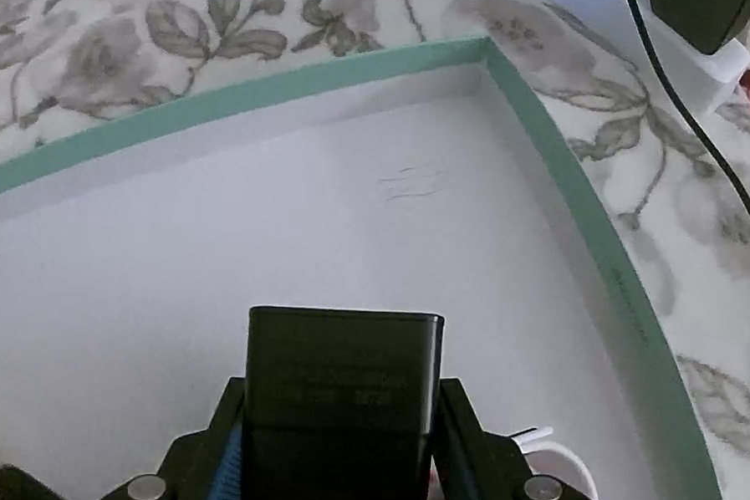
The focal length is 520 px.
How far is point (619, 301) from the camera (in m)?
0.14
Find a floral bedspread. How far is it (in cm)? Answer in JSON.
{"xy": [150, 8], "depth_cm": 23.9}
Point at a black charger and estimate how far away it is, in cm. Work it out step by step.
Position in the image: (339, 385)
Opposite edges: (242, 422), (430, 435)
Size in the image = sqrt((430 - 242)^2 + (435 - 422)^2) = 188 px
Actual size ≈ 3.8 cm
Depth = focal length * actual size / size in the image = 520 * 3.8 / 188 = 10.5 cm
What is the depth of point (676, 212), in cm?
17.6
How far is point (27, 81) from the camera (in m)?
0.23
